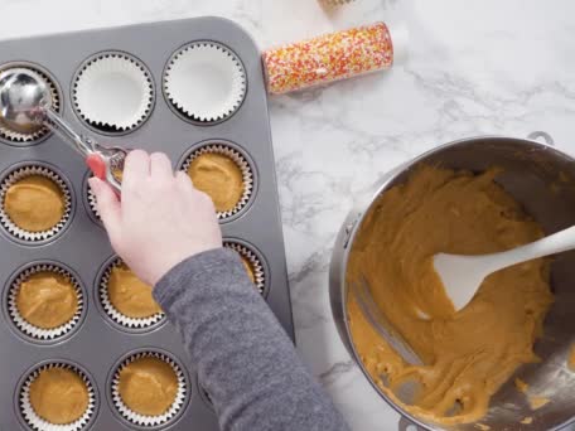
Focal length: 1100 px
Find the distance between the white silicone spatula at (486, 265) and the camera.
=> 858 mm.
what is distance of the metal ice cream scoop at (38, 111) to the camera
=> 845 mm.
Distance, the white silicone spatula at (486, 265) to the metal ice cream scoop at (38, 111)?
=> 369 mm.
